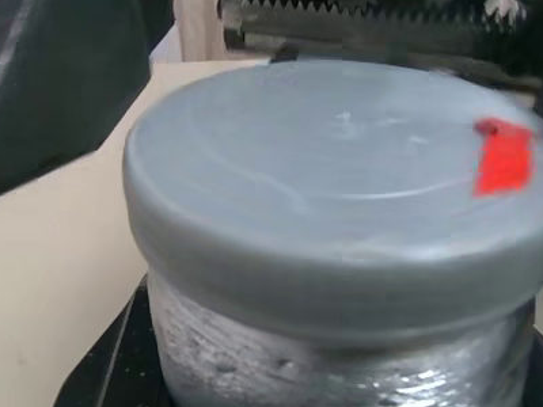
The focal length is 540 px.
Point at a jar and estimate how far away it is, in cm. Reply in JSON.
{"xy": [344, 284], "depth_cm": 4.8}
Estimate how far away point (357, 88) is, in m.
0.066
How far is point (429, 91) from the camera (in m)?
0.065
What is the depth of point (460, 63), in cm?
9.5
